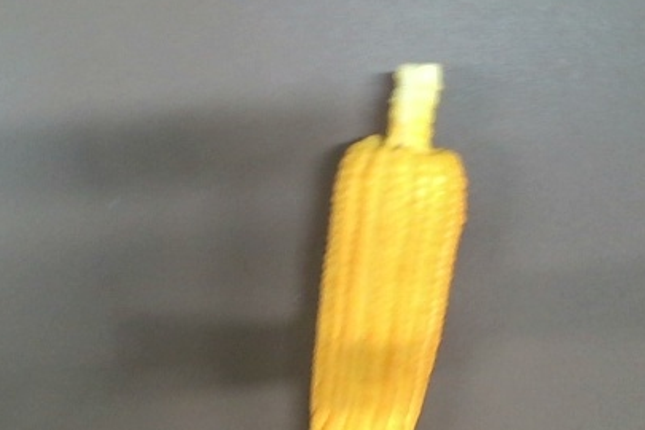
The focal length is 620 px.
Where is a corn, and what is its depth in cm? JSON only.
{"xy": [397, 217], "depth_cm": 22.5}
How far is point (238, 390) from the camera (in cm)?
28.6
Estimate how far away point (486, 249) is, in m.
0.269
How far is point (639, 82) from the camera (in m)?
0.251
